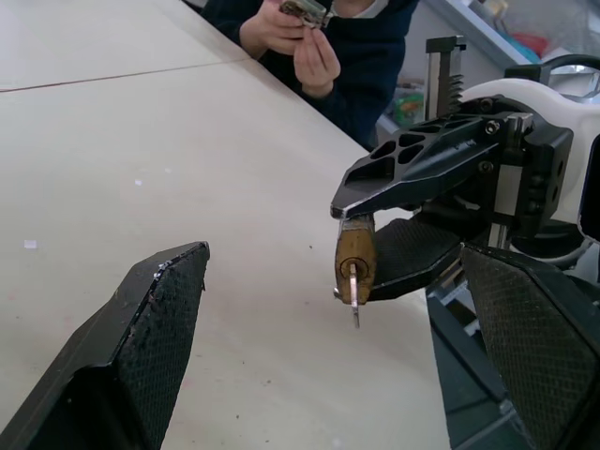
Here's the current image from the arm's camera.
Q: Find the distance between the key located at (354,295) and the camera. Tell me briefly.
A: Looking through the camera, the key located at (354,295) is about 0.105 meters away.
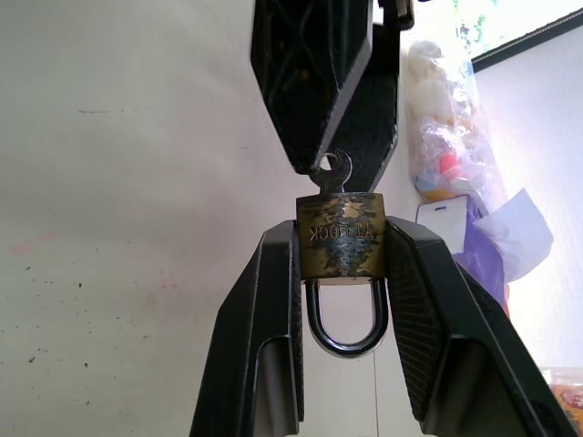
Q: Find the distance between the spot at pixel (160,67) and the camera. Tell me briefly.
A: Looking through the camera, the spot at pixel (160,67) is about 0.187 meters away.
